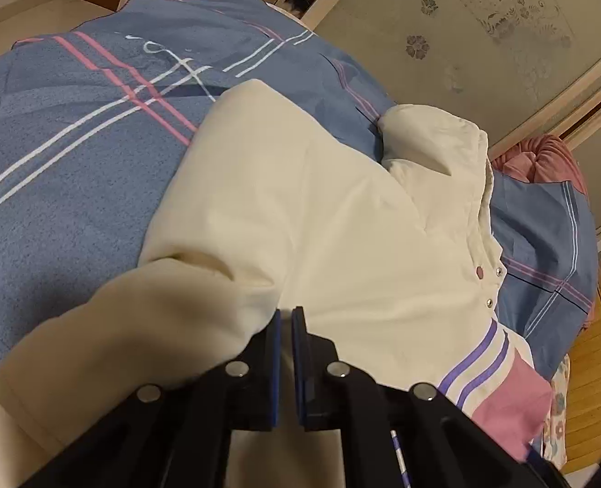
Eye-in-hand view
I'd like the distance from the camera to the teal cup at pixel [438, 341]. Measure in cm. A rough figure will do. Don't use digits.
Not in frame
Distance from camera: which is greater, pixel [269, 8] or pixel [124, 150]?
Pixel [269, 8]
I need to know which is nearer the camera, pixel [209, 395] or the bed at pixel [52, 159].
Pixel [209, 395]
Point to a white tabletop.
No white tabletop in this image
The cream sleeve at pixel [171, 314] is how far from the camera, in cm? A rough figure will do. Don't use digits.
Nine centimetres
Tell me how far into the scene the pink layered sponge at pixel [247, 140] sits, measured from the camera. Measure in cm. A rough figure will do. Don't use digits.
No pink layered sponge visible
In this picture, how far from the camera is pixel [132, 398], in cm? A rough figure will do. Don't use digits.
Six centimetres
